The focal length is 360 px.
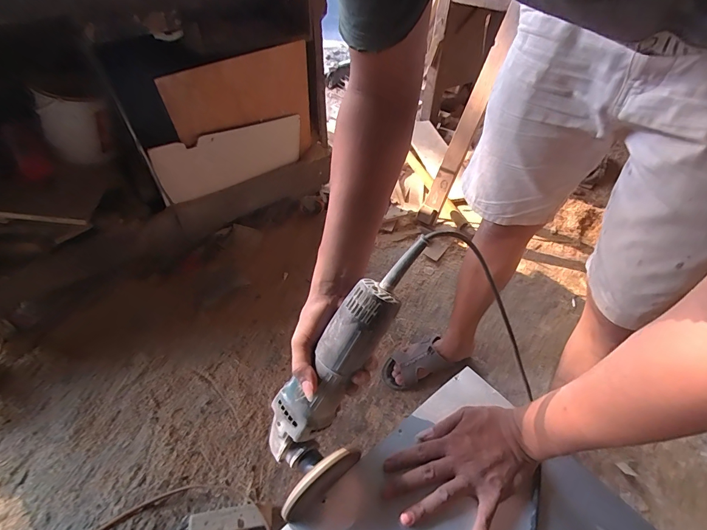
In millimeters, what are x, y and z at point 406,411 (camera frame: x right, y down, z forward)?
(137, 380, 934)

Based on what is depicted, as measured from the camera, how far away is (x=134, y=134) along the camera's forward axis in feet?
2.911

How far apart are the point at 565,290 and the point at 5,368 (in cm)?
178.1

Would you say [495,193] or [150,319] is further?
[150,319]

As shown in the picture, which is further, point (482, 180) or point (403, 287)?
point (403, 287)

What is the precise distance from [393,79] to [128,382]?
3.444 feet

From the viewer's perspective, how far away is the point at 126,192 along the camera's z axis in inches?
43.38

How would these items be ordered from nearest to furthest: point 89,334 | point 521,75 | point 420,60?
point 420,60 < point 521,75 < point 89,334

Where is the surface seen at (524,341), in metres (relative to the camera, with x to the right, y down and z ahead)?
(0.528, 0.237, 1.110)

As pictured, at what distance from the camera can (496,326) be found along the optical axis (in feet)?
3.675

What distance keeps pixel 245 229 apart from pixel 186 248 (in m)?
0.224

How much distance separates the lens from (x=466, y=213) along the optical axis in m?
1.520

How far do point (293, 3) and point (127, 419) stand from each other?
128.9 centimetres

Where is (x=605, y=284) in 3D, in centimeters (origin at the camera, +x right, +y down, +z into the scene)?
(35.6, 2.8, 50.9)

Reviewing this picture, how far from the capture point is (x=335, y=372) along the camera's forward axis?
0.391 metres

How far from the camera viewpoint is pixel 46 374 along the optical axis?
1.030 meters

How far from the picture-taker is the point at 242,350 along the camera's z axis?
1065mm

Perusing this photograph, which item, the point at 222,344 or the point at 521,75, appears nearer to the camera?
the point at 521,75

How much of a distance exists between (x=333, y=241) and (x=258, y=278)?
2.936ft

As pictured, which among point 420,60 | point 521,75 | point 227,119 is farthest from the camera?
point 227,119

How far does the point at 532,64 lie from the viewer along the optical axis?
1.625 ft

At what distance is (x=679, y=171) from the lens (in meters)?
0.398

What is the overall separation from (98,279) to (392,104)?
3.664ft
